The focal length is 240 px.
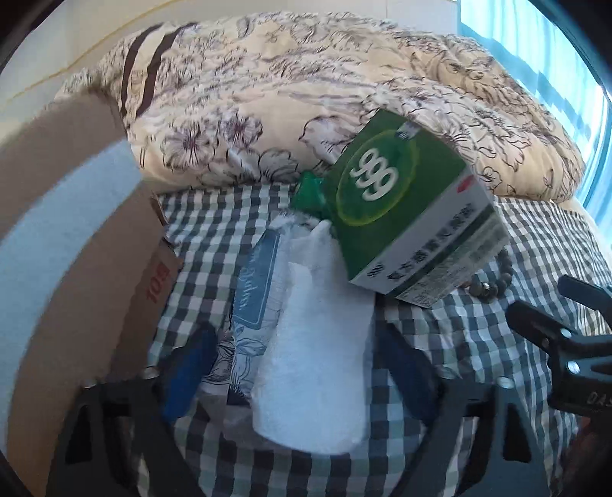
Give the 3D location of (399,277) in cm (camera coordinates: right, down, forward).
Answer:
(5.0, 0.7, 10.7)

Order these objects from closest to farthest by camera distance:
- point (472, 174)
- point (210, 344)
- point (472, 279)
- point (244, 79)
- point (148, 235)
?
point (472, 174)
point (210, 344)
point (148, 235)
point (472, 279)
point (244, 79)

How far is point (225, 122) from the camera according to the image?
209 mm

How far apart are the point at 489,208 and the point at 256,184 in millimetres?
203

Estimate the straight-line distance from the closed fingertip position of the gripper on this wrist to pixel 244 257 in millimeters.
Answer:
71

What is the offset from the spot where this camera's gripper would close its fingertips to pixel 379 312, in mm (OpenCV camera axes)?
(52, -4, 7)

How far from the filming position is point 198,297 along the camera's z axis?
15.6 centimetres

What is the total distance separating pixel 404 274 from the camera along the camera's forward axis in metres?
0.10

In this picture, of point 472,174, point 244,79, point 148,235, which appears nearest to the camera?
point 472,174

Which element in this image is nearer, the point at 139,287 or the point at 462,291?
the point at 139,287

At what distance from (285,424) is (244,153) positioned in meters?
0.22

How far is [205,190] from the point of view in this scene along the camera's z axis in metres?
0.23

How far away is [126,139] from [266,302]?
4.85 inches

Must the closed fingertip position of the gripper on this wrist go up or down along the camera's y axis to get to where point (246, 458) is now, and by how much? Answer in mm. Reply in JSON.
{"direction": "down", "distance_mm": 64}

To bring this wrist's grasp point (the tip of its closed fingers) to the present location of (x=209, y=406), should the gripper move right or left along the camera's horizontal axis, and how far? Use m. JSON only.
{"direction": "left", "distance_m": 0.048}

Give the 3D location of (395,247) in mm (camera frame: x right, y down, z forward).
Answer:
(41, -6, 92)

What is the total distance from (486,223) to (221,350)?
6.16 inches

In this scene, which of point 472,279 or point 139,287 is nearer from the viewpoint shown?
point 139,287

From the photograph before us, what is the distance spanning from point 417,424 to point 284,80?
0.38 meters

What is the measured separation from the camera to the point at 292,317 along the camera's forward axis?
93 millimetres

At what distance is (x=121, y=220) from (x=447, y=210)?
154mm

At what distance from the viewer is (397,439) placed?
8.7 cm

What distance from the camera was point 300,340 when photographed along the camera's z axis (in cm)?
8.8

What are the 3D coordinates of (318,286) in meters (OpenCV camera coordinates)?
(0.010, 0.011, 0.106)

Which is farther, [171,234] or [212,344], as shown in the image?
[171,234]

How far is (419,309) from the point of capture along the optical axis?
0.447 feet

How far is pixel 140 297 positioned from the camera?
117mm
